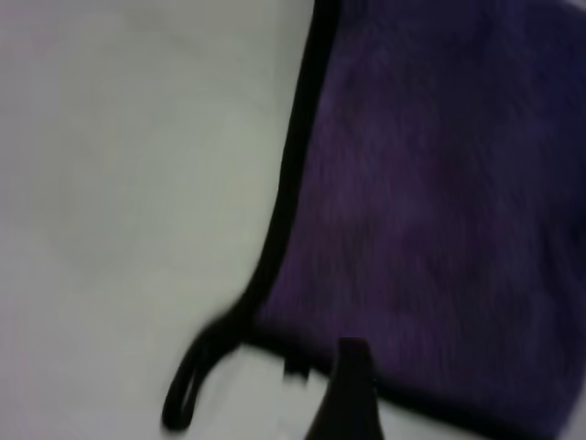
> Could you estimate how far the point at (155, 163) is from the camera, in centimeters? Leave out the unit.
19.2
> Could you estimate how far the point at (170, 354) is from the camera, in centimeters? Leave out the unit.
20.3
> I'd like the distance from the camera to the rag at (430, 202). [centimeters] Leave out the unit.
18.0
> what depth is the point at (272, 380) at
[centimeters] Leave out the unit.
20.3
> From the camera, how far is the point at (539, 230), in centimeters? Leave out the unit.
18.4
> Along the viewing direction, how far away is the point at (534, 100), in centimeters? Leave out the unit.
17.6
